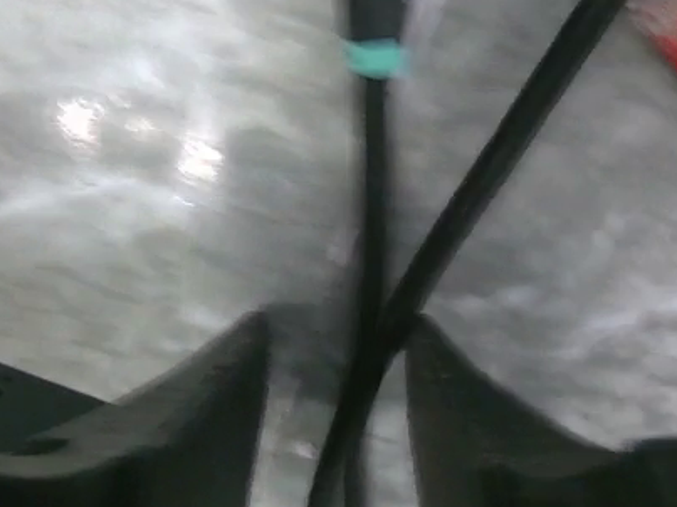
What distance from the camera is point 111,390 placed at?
16.1 centimetres

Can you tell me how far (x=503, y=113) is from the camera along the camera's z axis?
13.0 cm

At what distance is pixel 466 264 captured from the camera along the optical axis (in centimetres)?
14.4

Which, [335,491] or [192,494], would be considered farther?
[335,491]

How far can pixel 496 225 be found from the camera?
5.53 inches

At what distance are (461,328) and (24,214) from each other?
0.324 feet

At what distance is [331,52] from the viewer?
126 millimetres

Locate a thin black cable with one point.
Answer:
(373,167)

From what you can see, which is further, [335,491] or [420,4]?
[335,491]

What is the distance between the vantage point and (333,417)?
163 millimetres

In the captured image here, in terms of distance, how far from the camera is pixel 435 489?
8.9cm

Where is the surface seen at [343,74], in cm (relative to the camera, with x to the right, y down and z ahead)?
(0.1, -3.5, 12.8)

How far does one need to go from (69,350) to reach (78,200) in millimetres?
38

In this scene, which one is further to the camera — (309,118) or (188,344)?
(188,344)

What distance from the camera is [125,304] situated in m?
0.151

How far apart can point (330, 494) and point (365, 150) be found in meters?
0.092

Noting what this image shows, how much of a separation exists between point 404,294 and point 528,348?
33 millimetres

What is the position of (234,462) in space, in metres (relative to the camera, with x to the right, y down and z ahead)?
(-0.017, 0.034, 0.109)
